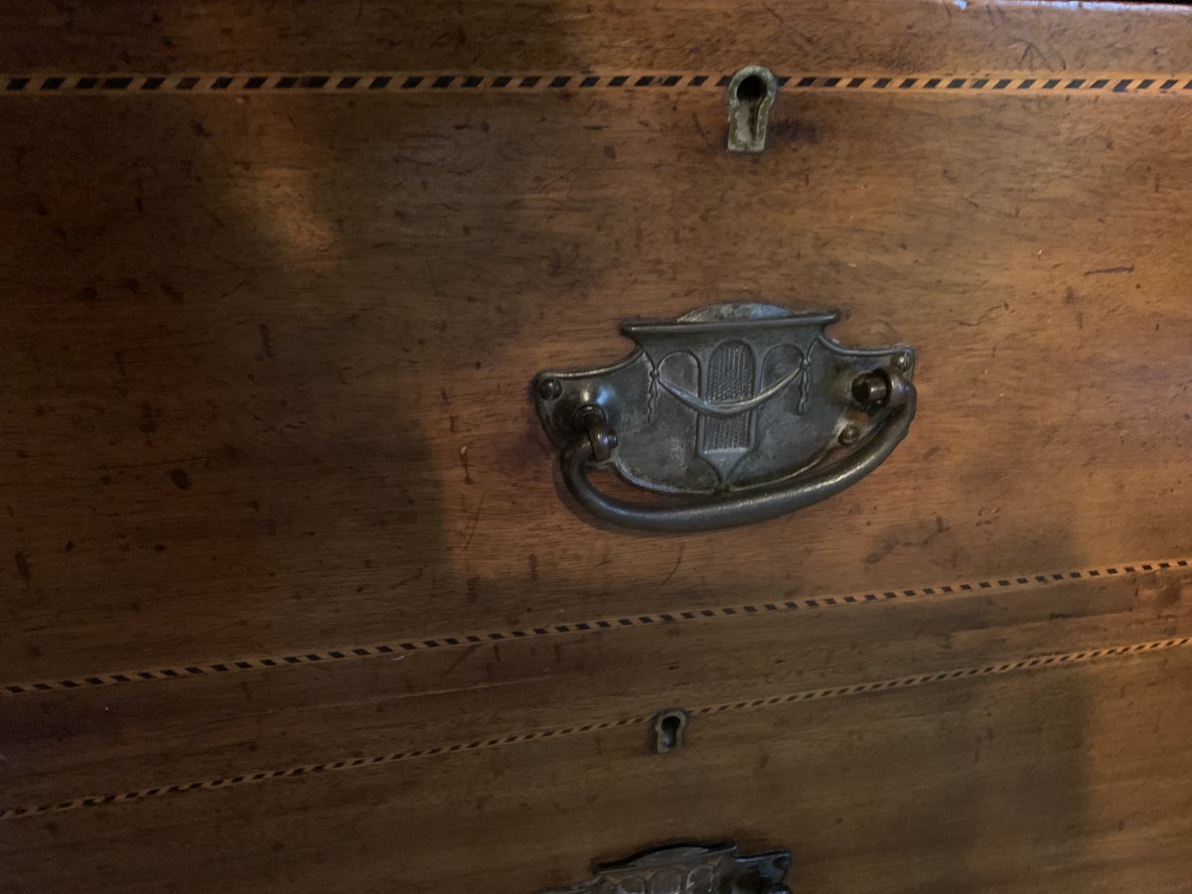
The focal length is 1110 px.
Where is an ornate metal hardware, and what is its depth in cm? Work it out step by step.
Position in the image: (728, 418)
Edges: (549, 436), (914, 393)
Span in the image = sqrt((914 - 549)^2 + (436 - 393)^2) = 368 px
Real span: about 10.0 cm
Distance from the camera = focal length * real span / span in the image = 1110 * 10.0 / 368 = 30.2 cm
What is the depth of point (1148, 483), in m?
0.339
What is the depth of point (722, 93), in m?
0.267
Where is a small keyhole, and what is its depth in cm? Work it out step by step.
Position in the image: (750, 107)
Edges: (741, 151), (757, 66)
Span in the image = sqrt((757 - 741)^2 + (151 - 66)^2) = 86 px
Real span: about 2.1 cm
Distance from the camera = focal length * real span / span in the image = 1110 * 2.1 / 86 = 27.1 cm
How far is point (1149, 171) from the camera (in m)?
0.294
